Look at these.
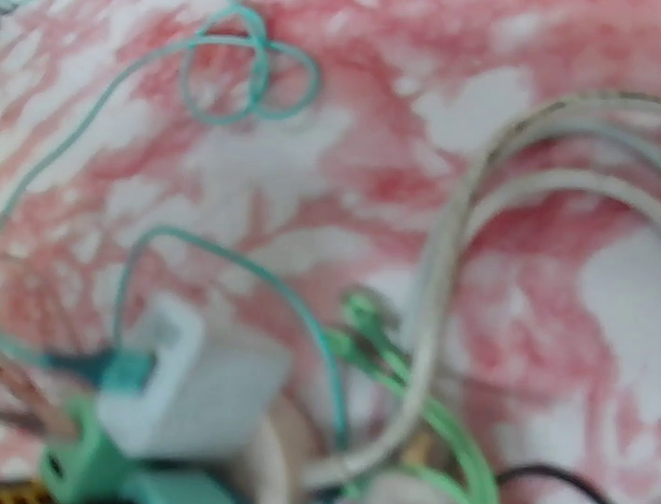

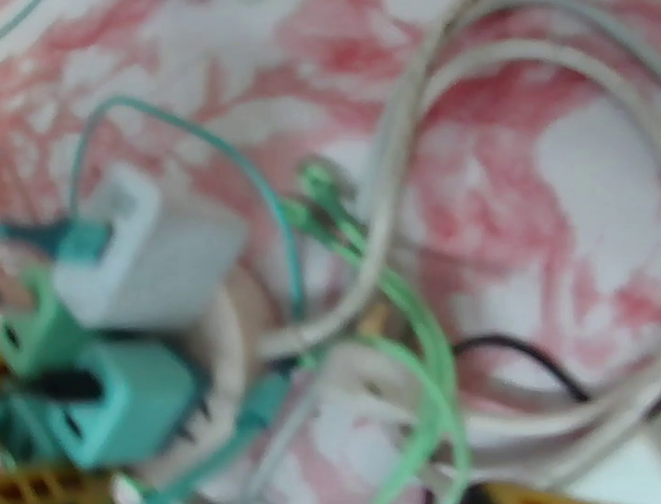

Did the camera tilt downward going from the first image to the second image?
Yes.
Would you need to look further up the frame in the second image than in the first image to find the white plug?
Yes.
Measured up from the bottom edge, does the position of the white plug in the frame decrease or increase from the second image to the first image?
Decrease.
